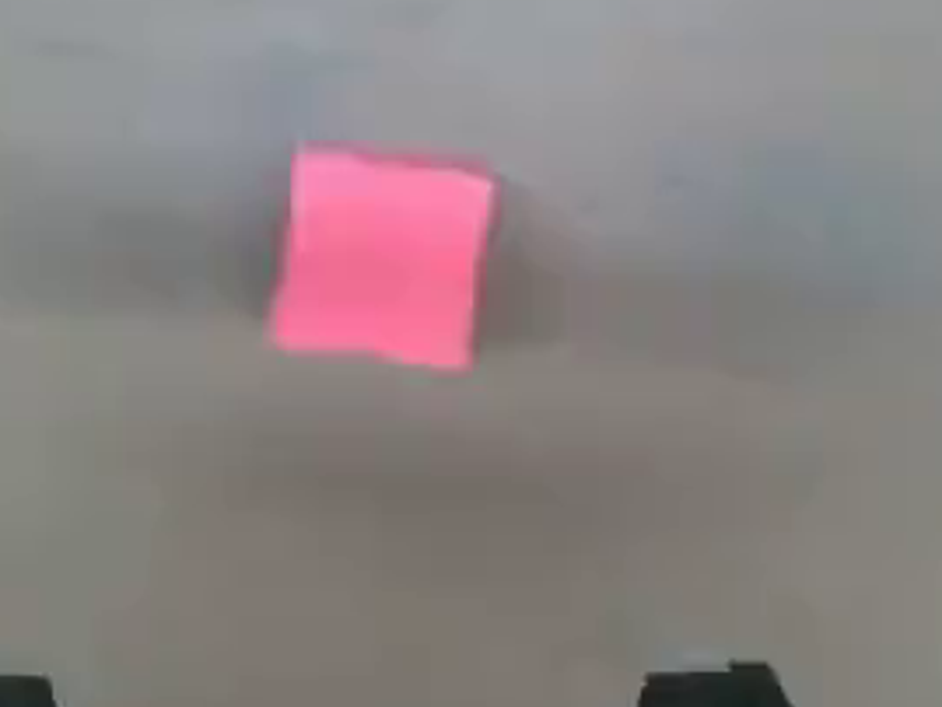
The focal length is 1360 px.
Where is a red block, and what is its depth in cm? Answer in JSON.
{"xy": [386, 232], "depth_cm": 40.8}
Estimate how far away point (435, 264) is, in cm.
40.9
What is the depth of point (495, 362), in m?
0.540
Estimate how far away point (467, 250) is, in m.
0.408
